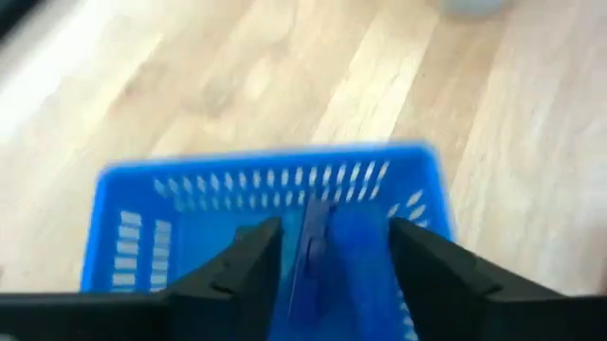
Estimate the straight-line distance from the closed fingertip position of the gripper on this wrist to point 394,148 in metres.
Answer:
0.051

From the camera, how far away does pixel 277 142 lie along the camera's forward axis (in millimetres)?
206

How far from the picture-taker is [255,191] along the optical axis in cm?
16.3

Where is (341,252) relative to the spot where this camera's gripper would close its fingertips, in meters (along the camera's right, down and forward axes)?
(0.011, 0.026, 0.068)

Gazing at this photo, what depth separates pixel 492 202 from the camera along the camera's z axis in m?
0.188

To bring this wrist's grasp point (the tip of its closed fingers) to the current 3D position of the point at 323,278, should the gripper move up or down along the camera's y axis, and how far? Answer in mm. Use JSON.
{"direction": "down", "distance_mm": 40}

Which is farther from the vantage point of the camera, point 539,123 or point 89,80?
point 89,80

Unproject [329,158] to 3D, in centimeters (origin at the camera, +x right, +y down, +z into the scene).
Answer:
(1.1, -0.7, 13.9)

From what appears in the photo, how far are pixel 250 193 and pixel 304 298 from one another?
6.0 centimetres

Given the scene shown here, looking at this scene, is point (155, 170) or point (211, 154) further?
point (211, 154)

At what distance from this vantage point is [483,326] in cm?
5.8

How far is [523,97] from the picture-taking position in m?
0.211

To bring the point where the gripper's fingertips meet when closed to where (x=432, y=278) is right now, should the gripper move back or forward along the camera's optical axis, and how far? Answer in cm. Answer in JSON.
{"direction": "back", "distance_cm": 3.4}

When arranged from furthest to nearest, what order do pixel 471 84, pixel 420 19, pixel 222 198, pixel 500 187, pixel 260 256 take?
pixel 420 19, pixel 471 84, pixel 500 187, pixel 222 198, pixel 260 256

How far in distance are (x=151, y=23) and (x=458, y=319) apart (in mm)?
285

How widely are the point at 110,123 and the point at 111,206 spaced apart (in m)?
0.107

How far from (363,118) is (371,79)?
3.3 centimetres

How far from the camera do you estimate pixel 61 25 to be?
24.9 cm

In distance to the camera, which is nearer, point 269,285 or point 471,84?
point 269,285

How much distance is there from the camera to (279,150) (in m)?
0.204

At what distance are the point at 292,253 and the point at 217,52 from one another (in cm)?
16.1

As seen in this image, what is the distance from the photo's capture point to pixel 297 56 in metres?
0.229

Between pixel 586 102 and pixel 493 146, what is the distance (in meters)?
0.076

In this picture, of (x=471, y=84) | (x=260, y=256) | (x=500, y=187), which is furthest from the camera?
(x=471, y=84)

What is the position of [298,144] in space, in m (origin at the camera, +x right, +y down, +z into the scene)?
(-0.005, -0.020, 0.205)

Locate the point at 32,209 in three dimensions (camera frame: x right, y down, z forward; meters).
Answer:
(-0.176, 0.023, 0.196)

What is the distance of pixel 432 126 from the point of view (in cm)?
20.6
